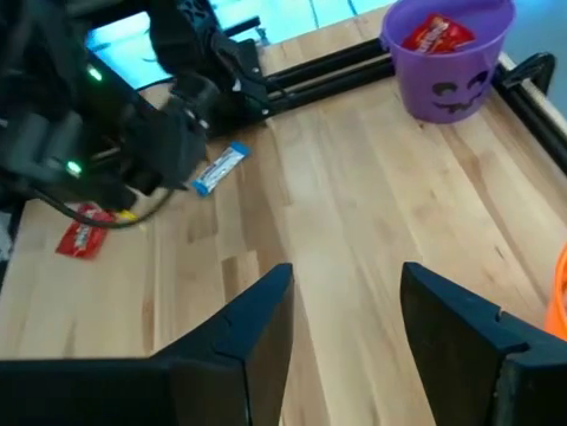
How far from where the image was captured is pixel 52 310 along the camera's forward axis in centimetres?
50.7

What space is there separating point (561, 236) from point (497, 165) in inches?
4.26

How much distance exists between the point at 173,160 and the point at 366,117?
0.286m

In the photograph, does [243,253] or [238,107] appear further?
[238,107]

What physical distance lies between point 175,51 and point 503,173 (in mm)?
421

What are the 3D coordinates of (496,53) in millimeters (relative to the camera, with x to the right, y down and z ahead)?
(239, -178, 407)

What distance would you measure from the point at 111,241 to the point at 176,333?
18.2cm

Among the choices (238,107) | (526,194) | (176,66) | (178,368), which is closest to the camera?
(178,368)

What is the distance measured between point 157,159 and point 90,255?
23.9 centimetres

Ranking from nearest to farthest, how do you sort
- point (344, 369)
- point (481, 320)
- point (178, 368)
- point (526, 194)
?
1. point (178, 368)
2. point (481, 320)
3. point (344, 369)
4. point (526, 194)

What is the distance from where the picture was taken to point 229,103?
0.574m

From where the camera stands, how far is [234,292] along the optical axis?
0.444 m

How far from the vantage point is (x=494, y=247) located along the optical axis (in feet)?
1.250

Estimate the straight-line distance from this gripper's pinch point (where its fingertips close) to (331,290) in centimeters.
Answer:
31.2

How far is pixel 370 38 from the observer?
24.58 inches

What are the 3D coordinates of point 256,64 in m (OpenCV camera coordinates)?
(-0.042, -0.241, 0.627)

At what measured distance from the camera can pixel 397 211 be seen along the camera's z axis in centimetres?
43.9

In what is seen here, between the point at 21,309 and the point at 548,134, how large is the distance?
690 millimetres

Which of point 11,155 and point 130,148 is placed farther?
point 130,148

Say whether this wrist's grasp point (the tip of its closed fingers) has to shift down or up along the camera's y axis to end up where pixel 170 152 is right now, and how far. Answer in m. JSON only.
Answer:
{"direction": "up", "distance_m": 0.077}

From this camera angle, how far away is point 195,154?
1.280ft

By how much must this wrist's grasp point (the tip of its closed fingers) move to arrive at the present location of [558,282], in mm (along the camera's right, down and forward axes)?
(164, 28, 132)

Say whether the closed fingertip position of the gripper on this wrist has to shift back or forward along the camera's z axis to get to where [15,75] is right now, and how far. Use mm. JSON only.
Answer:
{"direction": "forward", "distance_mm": 187}

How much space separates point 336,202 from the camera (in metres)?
0.470

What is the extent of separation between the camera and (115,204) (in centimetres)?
40.1

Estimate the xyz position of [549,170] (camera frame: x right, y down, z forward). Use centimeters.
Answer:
(30.3, -4.8, 40.8)
